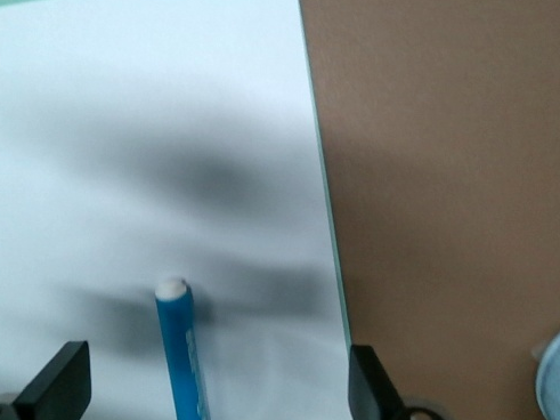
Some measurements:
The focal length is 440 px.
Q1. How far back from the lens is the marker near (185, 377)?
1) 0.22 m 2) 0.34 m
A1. 1

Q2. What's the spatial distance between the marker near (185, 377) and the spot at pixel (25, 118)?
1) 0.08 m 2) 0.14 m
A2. 2

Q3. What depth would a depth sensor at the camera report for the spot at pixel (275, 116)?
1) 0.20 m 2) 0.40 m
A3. 1

